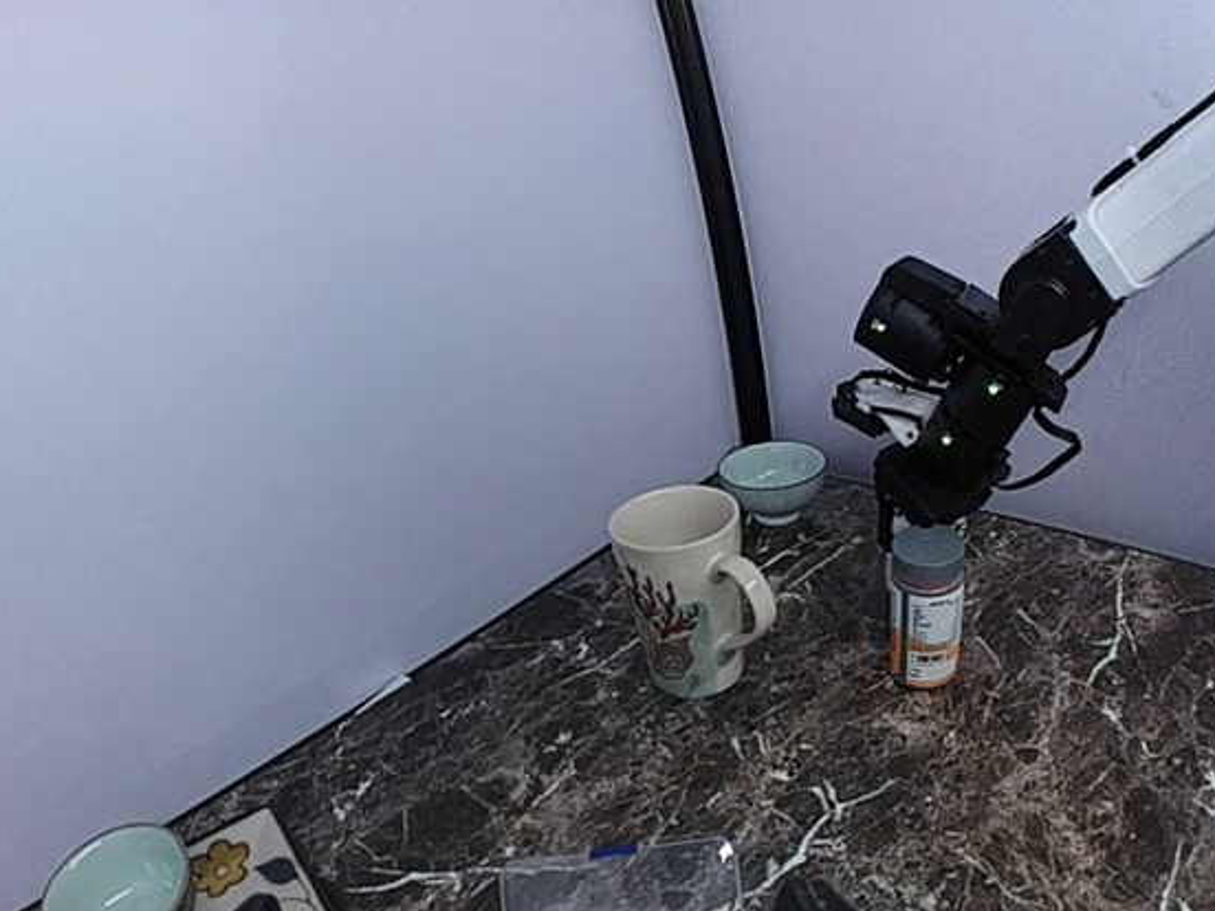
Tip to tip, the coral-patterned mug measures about 15.4cm.
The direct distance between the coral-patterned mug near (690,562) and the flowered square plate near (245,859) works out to 37.6cm.
